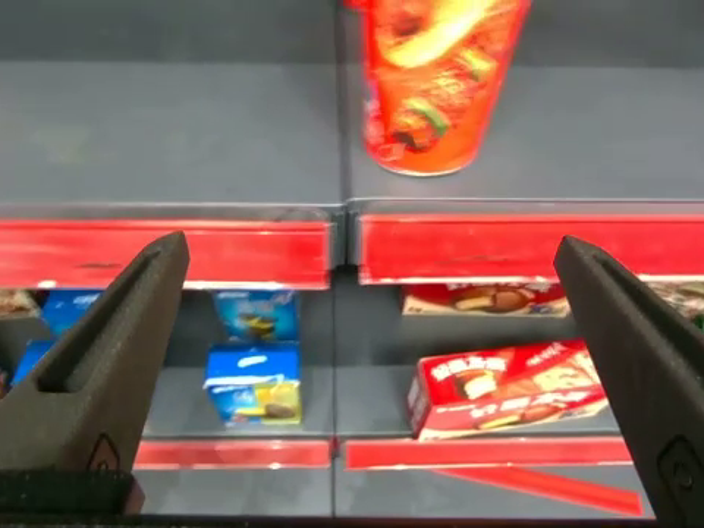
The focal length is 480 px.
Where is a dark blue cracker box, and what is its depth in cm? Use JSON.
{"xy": [253, 371], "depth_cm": 49.9}
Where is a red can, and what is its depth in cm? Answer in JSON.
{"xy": [439, 43], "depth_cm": 21.7}
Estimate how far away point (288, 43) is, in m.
0.365
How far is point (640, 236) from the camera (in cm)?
26.7
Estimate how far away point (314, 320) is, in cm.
67.6
